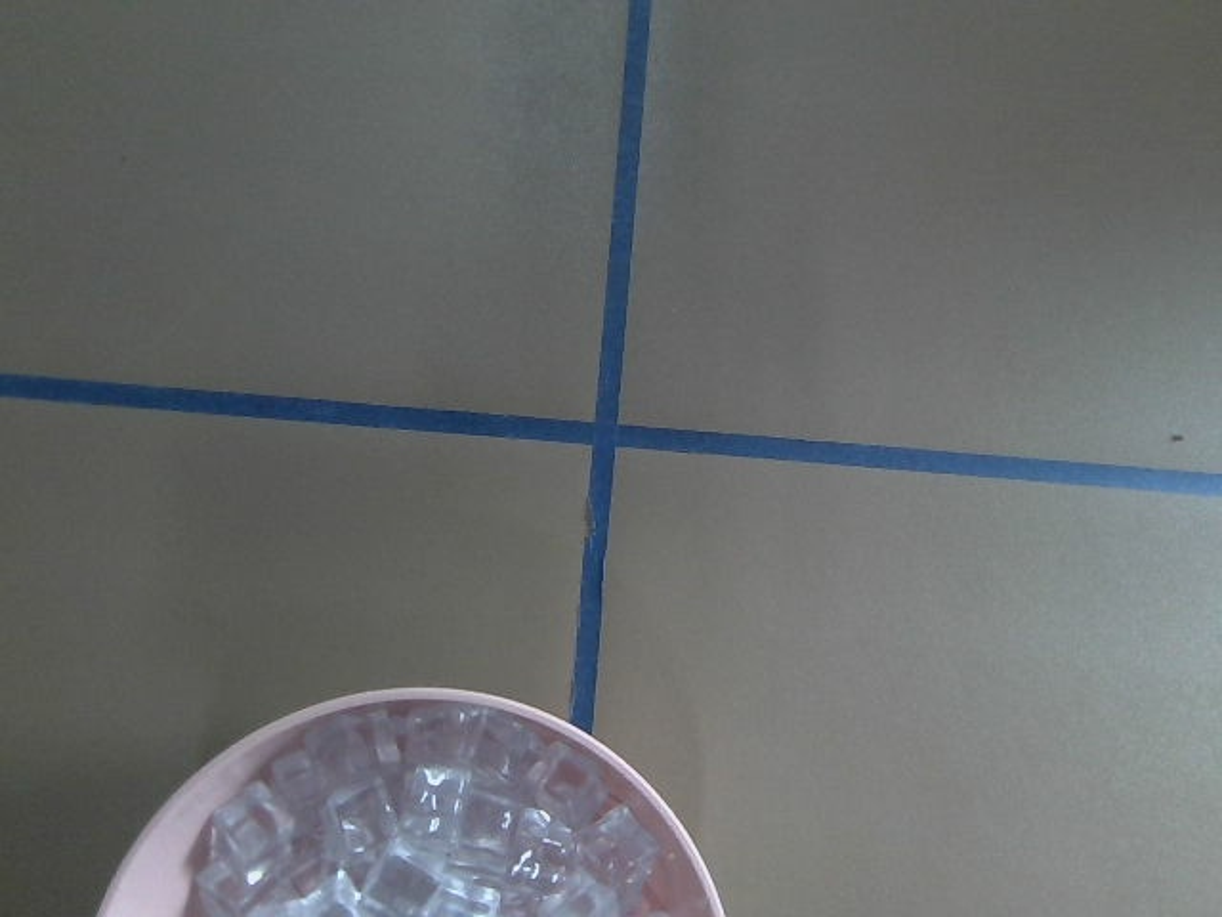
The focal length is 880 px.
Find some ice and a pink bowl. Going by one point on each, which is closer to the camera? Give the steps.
Ice: at (569, 791), depth ≈ 32.3 cm
Pink bowl: at (149, 887), depth ≈ 28.6 cm
Comparison: 28.6 < 32.3
Closer to the camera: pink bowl
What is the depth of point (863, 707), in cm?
38.5
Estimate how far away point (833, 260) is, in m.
0.402
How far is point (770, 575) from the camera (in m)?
0.387
